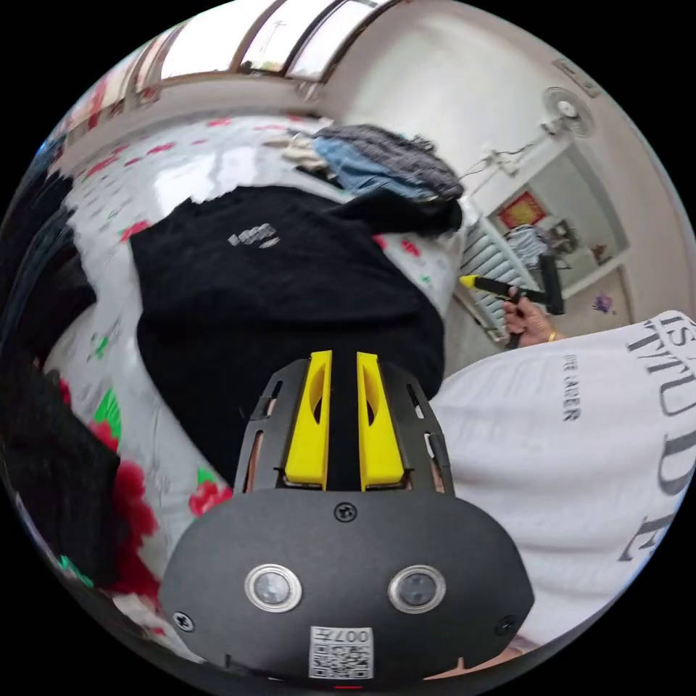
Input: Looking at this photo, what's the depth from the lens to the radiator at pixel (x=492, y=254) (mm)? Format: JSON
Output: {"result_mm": 1454}
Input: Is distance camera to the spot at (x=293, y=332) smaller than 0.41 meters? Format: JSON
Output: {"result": true}
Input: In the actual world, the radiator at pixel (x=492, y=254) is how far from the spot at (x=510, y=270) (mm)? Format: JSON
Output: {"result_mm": 238}
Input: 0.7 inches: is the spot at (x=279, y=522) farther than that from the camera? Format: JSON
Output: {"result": true}
